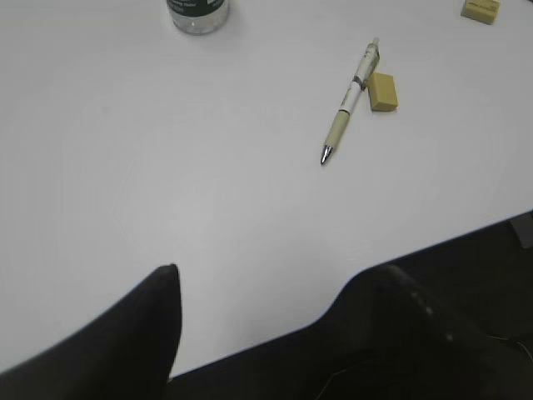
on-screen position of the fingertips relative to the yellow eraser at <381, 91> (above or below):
Below.
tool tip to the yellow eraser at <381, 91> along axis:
0.274 metres.
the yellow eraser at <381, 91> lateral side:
Right.
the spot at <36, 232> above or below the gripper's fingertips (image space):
Above.
